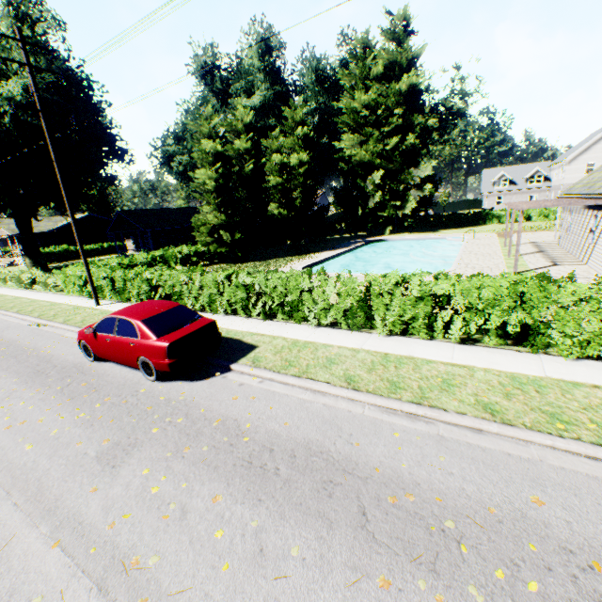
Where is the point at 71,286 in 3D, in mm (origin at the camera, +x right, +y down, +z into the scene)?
(-13789, -874, 18047)

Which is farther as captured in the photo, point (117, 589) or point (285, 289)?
point (285, 289)

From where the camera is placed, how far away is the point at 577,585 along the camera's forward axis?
300 centimetres

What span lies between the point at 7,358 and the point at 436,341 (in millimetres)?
13661

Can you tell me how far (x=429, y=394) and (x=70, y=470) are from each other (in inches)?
258

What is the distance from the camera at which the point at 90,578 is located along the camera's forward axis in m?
3.43

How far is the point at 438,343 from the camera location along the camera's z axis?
8.10 meters

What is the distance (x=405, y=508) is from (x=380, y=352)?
169 inches

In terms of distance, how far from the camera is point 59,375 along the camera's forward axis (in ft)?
27.8

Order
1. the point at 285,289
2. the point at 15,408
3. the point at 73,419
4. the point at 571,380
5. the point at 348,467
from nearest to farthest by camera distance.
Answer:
1. the point at 348,467
2. the point at 571,380
3. the point at 73,419
4. the point at 15,408
5. the point at 285,289

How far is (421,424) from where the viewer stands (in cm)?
537

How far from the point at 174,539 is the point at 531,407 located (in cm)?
603

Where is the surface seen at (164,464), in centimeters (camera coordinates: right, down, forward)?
(-227, 270, 499)

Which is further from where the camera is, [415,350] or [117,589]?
[415,350]

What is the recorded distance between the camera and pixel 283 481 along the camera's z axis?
14.7 feet

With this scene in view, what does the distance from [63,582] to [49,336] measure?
1136 centimetres

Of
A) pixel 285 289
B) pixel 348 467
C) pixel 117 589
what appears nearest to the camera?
pixel 117 589

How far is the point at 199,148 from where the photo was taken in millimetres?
23828

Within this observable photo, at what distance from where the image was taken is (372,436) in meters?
5.19

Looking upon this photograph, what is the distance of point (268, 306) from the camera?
1199 centimetres

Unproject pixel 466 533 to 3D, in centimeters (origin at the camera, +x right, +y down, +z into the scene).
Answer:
(195, 274, 355)

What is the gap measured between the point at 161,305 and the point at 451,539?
7996mm

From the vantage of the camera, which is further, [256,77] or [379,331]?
[256,77]
